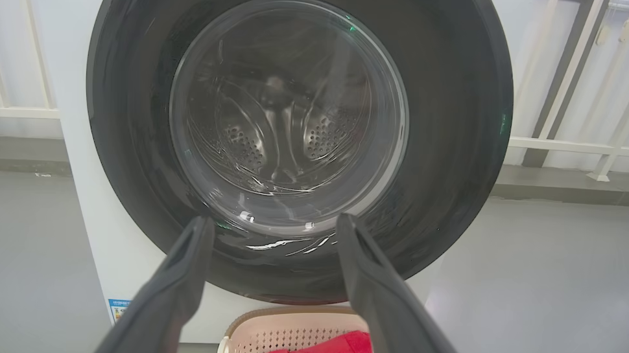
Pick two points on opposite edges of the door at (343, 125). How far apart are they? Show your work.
Real size ≈ 49.8 cm
Endpoints: (91, 125), (510, 125)
Size in the image = 510 - 91 = 419 px
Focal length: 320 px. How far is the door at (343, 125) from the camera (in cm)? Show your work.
Depth = focal length * real size / size in the image = 320 * 49.8 / 419 = 38.0 cm
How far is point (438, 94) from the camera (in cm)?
37.3
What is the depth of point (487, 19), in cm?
31.3
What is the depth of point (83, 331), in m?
0.64
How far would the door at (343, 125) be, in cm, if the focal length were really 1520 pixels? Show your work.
Depth = focal length * real size / size in the image = 1520 * 49.8 / 419 = 180.7 cm
